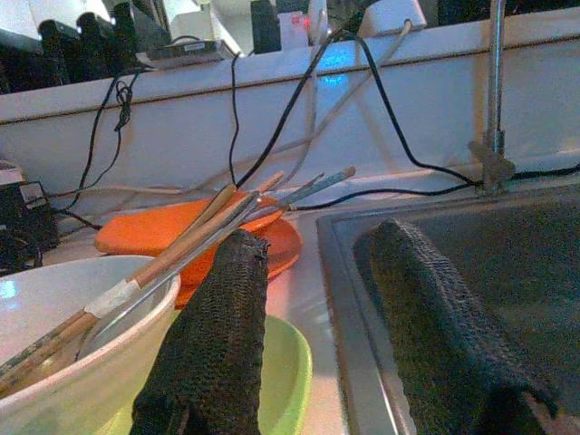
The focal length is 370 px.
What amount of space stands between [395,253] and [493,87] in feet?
1.568

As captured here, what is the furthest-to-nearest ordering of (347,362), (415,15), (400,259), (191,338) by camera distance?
(415,15) > (347,362) > (400,259) > (191,338)

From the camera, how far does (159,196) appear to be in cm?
55.1

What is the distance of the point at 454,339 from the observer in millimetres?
61

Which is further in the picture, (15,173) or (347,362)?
(15,173)

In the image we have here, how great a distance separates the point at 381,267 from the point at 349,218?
0.389 meters

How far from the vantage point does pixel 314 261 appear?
1.202 feet

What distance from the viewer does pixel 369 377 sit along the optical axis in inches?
7.60

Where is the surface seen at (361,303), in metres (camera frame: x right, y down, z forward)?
(0.052, 0.062, 0.275)

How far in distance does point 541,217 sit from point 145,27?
635 millimetres

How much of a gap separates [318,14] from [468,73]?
221 millimetres

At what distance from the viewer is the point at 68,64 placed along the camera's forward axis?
562 mm

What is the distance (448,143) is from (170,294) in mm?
474

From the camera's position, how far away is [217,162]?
535mm

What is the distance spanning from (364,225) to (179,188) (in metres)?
0.278

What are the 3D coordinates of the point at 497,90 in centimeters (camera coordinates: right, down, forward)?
(26.3, -16.7, 46.4)

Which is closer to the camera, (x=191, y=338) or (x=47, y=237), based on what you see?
(x=191, y=338)

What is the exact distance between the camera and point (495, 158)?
0.456m

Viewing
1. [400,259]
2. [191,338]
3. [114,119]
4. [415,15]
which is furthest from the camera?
[114,119]

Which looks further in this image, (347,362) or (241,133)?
(241,133)

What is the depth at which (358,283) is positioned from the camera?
30.9 cm

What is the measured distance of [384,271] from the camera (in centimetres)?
9.2

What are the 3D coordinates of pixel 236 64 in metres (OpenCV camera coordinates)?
(-0.075, -0.212, 0.496)
